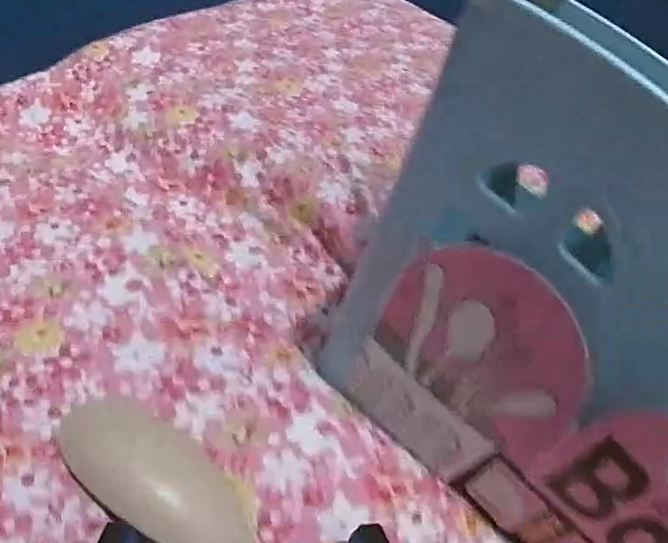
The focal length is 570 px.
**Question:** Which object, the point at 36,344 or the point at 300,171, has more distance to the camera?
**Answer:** point at 300,171

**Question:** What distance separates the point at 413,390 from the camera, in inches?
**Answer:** 5.6

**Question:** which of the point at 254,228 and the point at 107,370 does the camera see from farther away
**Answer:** point at 254,228

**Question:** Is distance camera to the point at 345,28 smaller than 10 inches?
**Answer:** no

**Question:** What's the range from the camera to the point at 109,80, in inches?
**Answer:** 9.4

